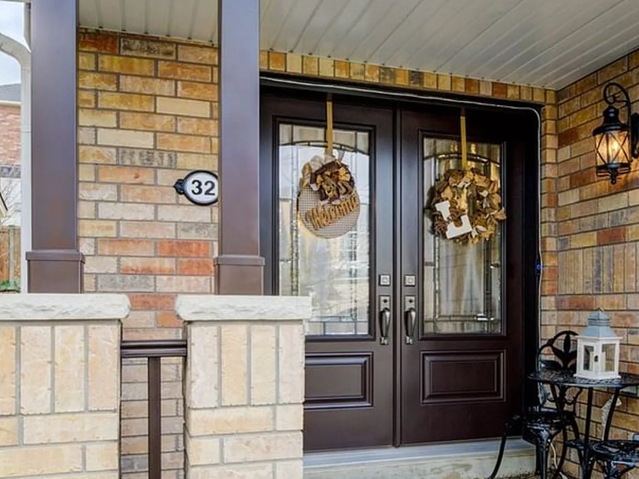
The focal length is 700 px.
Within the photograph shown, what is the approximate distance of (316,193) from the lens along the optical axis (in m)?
3.69

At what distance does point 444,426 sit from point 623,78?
6.74ft

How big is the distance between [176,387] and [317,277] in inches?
38.5

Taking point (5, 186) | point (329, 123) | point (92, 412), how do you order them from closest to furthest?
point (92, 412)
point (329, 123)
point (5, 186)

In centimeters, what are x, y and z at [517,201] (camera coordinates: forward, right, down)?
(398, 117, -21)

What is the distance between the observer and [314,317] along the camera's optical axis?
3.65 m

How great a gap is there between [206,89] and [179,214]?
1.96 ft

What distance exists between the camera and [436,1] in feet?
9.62

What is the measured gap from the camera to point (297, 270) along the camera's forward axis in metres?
3.72

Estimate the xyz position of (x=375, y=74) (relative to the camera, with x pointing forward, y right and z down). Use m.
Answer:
(3.67, 0.31, -0.84)

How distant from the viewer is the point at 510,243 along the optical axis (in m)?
3.98

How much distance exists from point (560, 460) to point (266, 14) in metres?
2.64

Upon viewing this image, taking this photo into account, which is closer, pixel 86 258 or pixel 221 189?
pixel 221 189

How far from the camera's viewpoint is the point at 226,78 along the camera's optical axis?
216 centimetres

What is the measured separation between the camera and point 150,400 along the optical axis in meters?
2.21

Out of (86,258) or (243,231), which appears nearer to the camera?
(243,231)

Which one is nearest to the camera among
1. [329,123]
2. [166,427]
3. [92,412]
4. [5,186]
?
[92,412]

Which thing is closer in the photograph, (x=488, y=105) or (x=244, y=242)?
(x=244, y=242)

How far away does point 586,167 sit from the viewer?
3.59m

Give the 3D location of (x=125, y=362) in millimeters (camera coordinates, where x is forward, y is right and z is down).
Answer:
(3054, -806, 536)

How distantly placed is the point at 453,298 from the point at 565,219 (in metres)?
0.76

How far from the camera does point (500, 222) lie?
395 cm

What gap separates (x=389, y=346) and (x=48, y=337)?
2114mm
